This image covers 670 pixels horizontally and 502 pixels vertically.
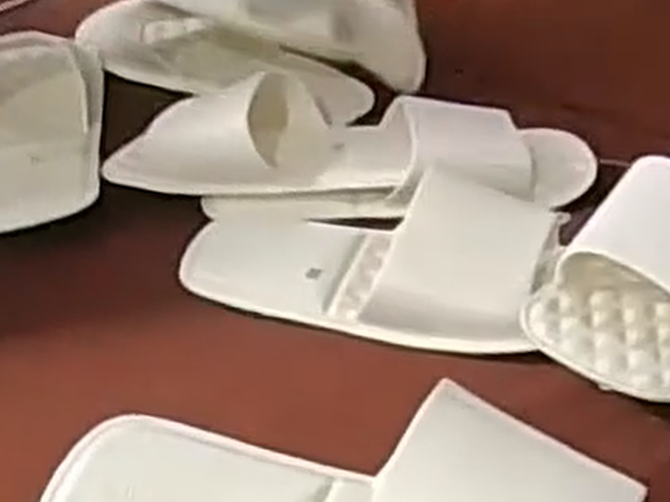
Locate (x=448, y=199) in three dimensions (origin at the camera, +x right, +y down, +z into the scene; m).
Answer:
(0.058, -0.026, 0.603)

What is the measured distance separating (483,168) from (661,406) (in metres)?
0.208

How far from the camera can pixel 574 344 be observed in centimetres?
53.8

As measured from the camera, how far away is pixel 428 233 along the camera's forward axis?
595 millimetres

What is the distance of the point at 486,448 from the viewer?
0.420m

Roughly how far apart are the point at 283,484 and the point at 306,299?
0.154 m

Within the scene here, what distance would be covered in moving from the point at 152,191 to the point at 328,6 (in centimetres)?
18.1

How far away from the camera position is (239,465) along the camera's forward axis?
48.1 cm

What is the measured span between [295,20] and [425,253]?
0.272 m

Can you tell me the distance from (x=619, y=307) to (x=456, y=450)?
17.9 cm

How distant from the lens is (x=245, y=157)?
0.700 meters

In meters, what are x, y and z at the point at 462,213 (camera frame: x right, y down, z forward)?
(0.065, -0.019, 0.600)

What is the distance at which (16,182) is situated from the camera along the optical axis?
73.6cm

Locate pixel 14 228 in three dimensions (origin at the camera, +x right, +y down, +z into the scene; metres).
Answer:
(-0.193, -0.013, 0.702)

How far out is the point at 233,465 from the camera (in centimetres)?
48.1

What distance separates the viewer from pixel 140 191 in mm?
720

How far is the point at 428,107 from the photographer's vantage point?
2.376 feet
